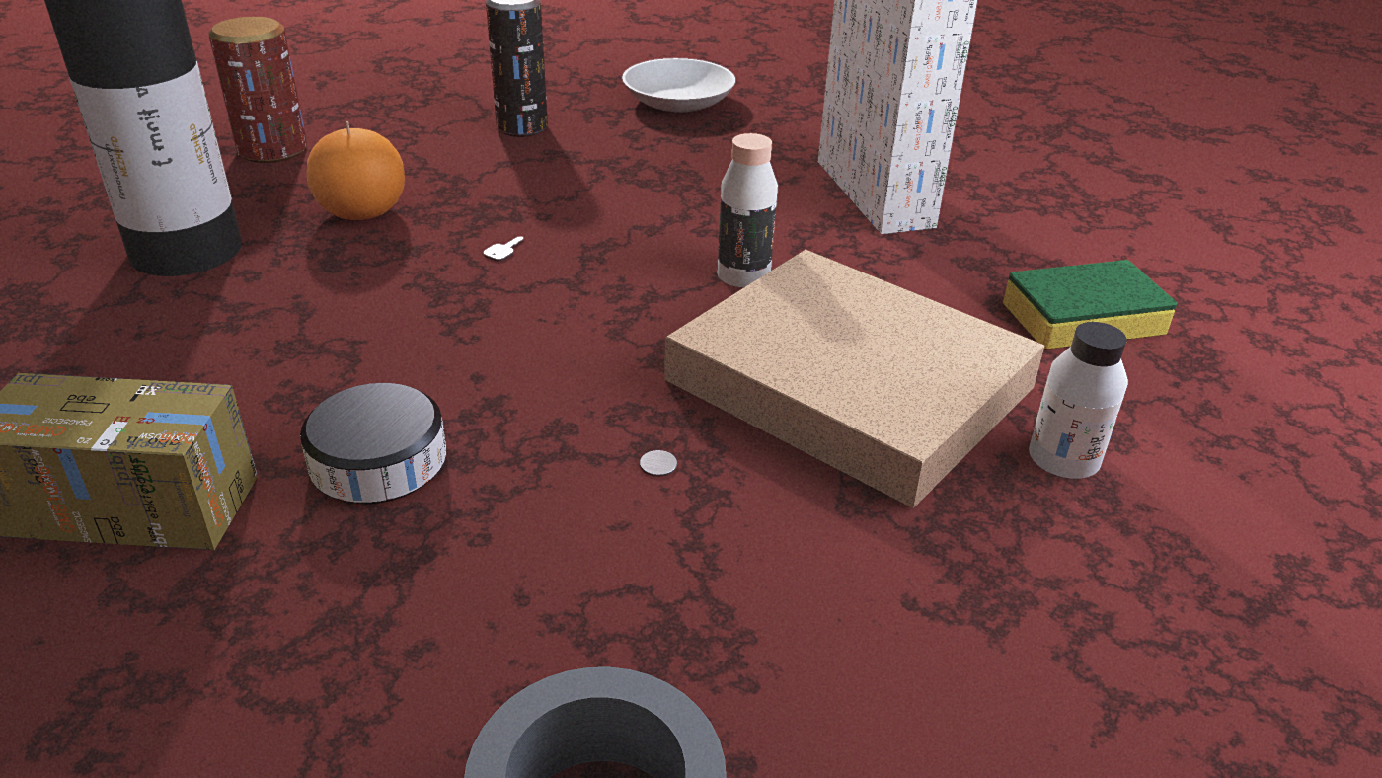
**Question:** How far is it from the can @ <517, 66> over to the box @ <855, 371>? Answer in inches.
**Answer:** 21.1

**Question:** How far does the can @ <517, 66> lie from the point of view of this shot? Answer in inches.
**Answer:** 41.4

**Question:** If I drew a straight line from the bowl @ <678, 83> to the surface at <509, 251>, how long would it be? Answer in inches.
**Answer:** 16.3

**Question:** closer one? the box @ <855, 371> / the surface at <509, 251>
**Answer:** box @ <855, 371>

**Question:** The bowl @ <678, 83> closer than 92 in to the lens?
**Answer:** yes

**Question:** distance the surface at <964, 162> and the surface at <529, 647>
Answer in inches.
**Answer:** 28.5

